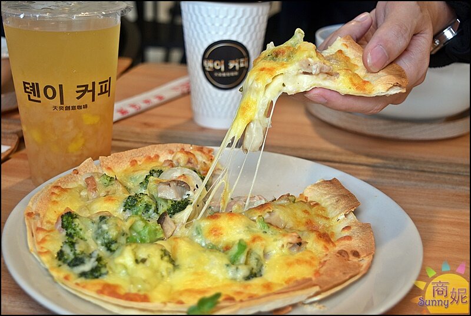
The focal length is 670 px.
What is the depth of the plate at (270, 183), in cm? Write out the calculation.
Edge pixels: (2, 231), (419, 231)
Physical size: about 29.1 cm
Apparent size = 419 - 2 = 417 px
Distance from the camera = focal length * physical size / apparent size = 670 * 29.1 / 417 = 46.8 cm
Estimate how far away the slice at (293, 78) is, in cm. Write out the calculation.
Edge pixels: (185, 218), (405, 73)
Physical size: about 18.9 cm
Apparent size = sqrt((405 - 185)^2 + (218 - 73)^2) = 263 px
Distance from the camera = focal length * physical size / apparent size = 670 * 18.9 / 263 = 48.1 cm
